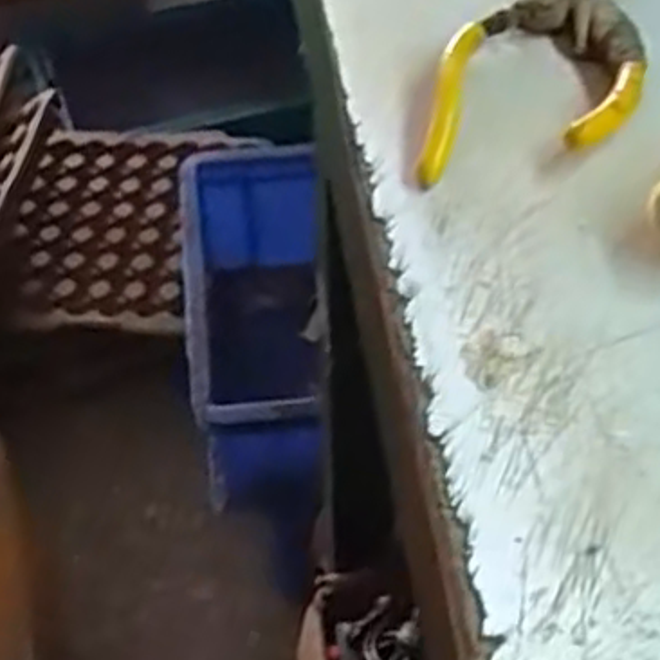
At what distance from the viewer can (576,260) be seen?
302mm

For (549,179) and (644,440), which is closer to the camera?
(644,440)

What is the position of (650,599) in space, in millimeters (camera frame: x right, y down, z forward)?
(70, 59, 230)

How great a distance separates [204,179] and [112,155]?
34.2 centimetres

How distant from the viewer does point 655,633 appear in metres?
0.224

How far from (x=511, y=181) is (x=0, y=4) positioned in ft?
6.073

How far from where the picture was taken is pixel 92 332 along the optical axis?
113.1cm

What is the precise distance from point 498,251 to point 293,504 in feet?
2.225

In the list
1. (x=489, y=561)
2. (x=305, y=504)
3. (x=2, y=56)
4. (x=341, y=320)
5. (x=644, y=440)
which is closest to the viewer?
(x=489, y=561)

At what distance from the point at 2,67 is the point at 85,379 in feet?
1.334

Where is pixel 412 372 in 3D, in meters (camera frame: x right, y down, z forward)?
(0.021, 0.011, 0.275)

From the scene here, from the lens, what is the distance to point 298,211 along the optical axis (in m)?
1.052

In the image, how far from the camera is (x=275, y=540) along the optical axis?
0.990 meters

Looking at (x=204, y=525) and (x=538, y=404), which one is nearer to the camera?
(x=538, y=404)

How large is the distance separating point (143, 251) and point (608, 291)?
1005mm

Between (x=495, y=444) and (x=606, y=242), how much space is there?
8.2 centimetres

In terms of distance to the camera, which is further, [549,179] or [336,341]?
[336,341]

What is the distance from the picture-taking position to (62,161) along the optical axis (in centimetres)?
138.8

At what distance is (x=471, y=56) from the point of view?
371 millimetres

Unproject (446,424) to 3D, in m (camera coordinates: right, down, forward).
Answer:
(0.029, 0.023, 0.262)

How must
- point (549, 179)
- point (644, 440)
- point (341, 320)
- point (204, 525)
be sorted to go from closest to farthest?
1. point (644, 440)
2. point (549, 179)
3. point (341, 320)
4. point (204, 525)

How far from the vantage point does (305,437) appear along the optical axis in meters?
0.828

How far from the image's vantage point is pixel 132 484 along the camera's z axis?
1.196 m
